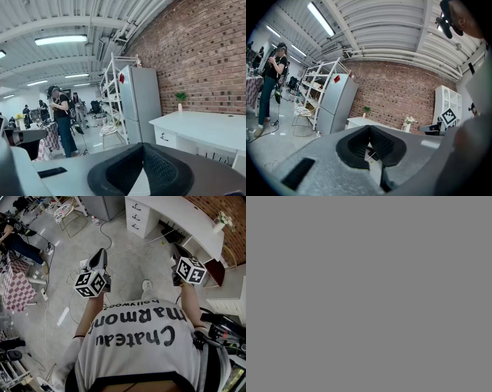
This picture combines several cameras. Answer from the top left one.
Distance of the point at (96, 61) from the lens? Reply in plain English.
Roughly 3.76 meters from the viewpoint.
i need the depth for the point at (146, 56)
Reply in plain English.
Maybe 1.73 meters.
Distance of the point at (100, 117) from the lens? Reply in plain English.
Roughly 3.98 meters from the viewpoint.
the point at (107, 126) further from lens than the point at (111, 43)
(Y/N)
N
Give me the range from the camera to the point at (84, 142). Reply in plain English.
It's about 2.27 meters away.
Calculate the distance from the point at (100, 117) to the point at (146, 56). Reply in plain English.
Straight line: 3.27 meters.
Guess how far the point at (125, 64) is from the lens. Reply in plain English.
2.01 meters or so.
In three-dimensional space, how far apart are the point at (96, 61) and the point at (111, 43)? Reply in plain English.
About 1.71 meters, straight-line.
